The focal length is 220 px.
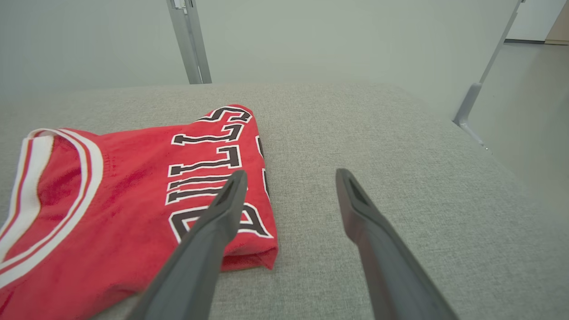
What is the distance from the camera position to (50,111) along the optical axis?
0.329 m

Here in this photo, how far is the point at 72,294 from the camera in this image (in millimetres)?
127

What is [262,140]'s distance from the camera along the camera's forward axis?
0.266 metres

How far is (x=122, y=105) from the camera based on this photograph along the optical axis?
339 millimetres

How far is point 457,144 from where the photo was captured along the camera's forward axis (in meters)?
0.274

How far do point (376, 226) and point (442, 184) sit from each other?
19.6 cm

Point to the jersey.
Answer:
(128, 199)

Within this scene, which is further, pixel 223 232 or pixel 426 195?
pixel 426 195

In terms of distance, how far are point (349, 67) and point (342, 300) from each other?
0.671 meters

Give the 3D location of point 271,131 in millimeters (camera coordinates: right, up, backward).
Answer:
(-17, 35, -281)

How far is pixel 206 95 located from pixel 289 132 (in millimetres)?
176

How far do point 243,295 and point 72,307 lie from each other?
4.00 inches

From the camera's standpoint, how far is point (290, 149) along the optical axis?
25.7 cm

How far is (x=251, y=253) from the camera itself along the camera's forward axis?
156 mm

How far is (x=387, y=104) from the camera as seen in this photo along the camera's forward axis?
1.142ft

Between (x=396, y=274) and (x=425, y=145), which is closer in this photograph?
(x=396, y=274)

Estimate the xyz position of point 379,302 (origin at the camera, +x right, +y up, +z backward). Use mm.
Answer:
(27, -41, -64)

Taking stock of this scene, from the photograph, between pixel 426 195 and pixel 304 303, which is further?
pixel 426 195
